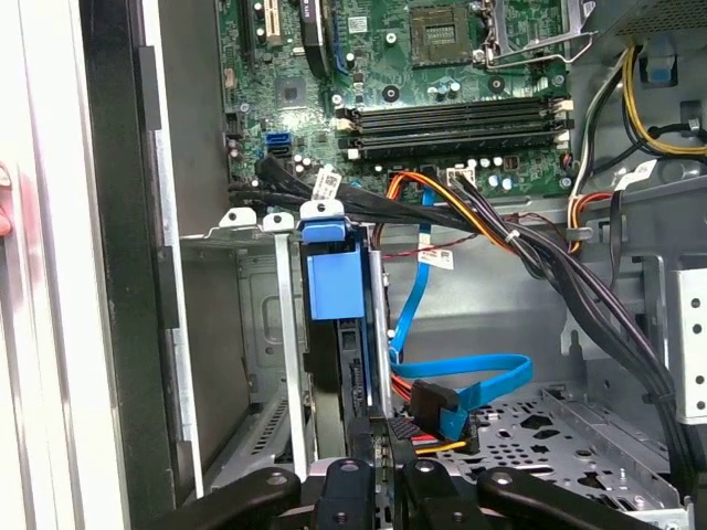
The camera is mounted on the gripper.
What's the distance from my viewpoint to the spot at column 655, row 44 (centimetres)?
Approx. 29.6cm

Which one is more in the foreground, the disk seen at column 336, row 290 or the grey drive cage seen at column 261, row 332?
The disk

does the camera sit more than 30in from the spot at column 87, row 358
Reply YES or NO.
NO

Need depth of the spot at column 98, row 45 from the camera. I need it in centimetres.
Approx. 16.0cm

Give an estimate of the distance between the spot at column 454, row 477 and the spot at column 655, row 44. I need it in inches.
Approx. 13.0in

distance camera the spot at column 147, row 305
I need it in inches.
Approx. 6.4in

